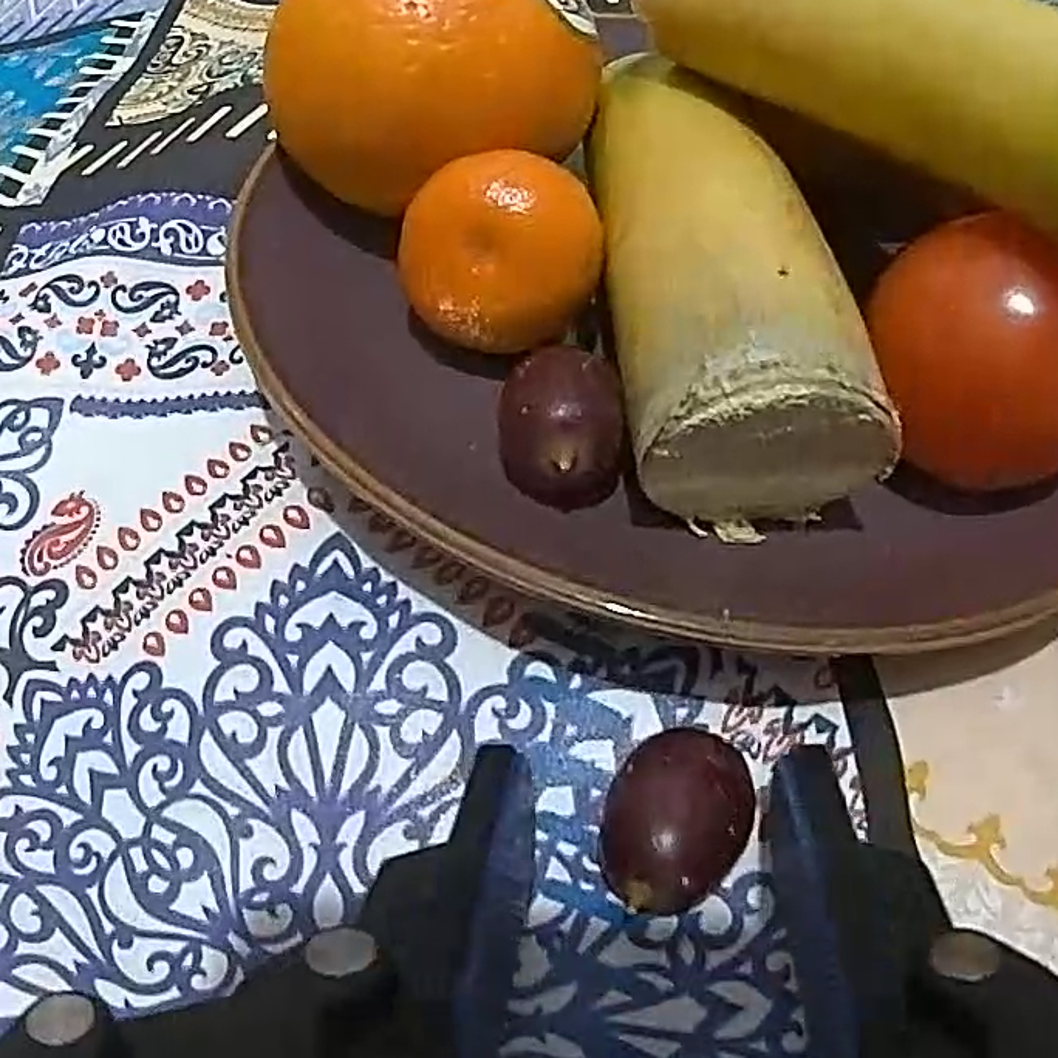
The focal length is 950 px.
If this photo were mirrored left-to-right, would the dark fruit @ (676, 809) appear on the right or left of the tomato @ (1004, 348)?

Right.

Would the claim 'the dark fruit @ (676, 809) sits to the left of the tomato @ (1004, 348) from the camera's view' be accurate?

Yes.

